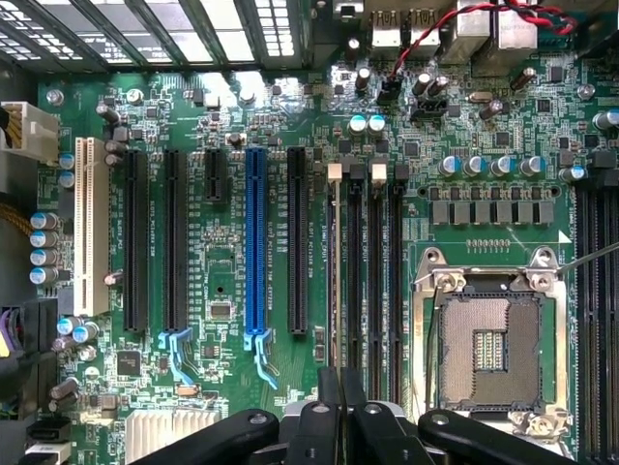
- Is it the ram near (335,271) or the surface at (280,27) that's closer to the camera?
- The surface at (280,27).
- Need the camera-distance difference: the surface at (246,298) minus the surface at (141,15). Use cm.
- 3.8cm.
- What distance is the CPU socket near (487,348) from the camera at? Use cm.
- 18.8cm.
